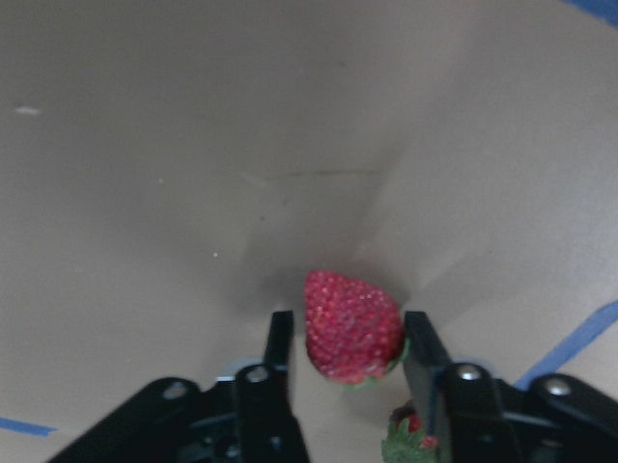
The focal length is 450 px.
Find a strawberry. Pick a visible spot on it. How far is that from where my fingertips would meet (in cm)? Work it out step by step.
Where the fingertips would meet: at (348, 339), depth ≈ 15.9 cm
Strawberry: at (354, 325), depth ≈ 13.4 cm
Forward = object depth - fingertip depth = 13.4 - 15.9 = -2.5 cm
Right of the fingertips ≈ 0.0 cm
Down from the fingertips ≈ -1.0 cm
Total distance = √(forward² + right² + down²) = √((-2.5)² + 0.0² + (-1.0)²) = 2.7 cm
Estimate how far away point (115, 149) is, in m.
0.12
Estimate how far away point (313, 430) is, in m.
0.20
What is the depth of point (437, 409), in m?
0.11
